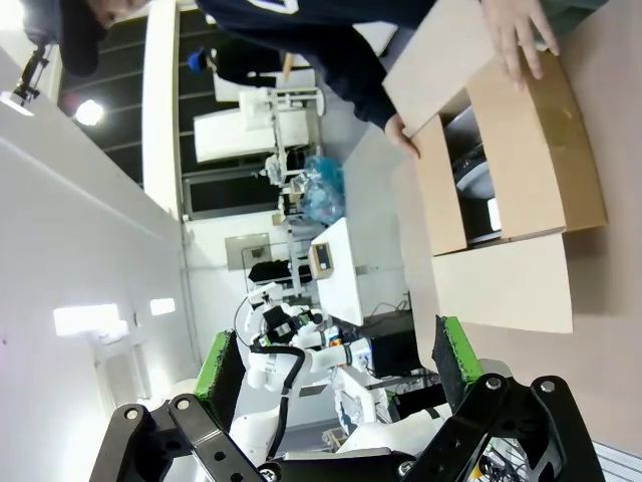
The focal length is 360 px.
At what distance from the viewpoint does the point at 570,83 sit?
1.292ft

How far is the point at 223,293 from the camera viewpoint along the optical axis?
4.442m

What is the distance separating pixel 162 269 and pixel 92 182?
4.867ft

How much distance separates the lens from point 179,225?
4448mm

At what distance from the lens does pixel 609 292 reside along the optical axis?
0.388 meters

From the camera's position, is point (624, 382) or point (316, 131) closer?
point (624, 382)

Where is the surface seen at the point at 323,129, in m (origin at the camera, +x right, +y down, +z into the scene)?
(0.021, -1.488, 4.429)

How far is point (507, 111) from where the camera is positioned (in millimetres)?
405

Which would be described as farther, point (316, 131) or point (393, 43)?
point (316, 131)

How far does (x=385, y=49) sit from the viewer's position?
245.0 cm

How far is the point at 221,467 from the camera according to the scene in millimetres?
76

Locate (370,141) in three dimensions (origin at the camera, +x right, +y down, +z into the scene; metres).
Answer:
(0.419, -0.913, 3.027)

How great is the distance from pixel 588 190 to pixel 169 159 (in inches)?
199.97

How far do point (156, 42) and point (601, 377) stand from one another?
5.876m

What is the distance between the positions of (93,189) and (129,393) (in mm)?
1689

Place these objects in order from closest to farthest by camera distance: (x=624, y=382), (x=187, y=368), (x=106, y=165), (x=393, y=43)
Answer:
(x=624, y=382) < (x=393, y=43) < (x=106, y=165) < (x=187, y=368)

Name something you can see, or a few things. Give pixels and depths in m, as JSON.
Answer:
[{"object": "box", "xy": [522, 172], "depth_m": 0.402}]

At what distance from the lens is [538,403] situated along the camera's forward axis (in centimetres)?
8.5
